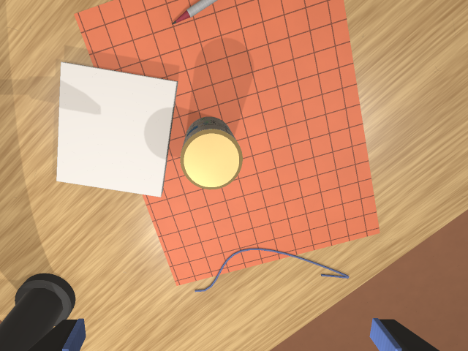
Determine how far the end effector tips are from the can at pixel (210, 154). 22.8 centimeters
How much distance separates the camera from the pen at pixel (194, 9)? 39.3 centimeters
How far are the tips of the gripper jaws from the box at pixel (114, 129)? 34.7 centimeters
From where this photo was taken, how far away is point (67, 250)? 50.3 centimeters
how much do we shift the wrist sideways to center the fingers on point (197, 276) 1.4 centimeters left
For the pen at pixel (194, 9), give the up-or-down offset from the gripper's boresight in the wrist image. 17.9 centimeters up
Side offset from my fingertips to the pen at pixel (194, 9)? 1.7 centimeters left
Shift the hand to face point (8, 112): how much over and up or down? 27.5 centimeters left, then 5.3 centimeters up
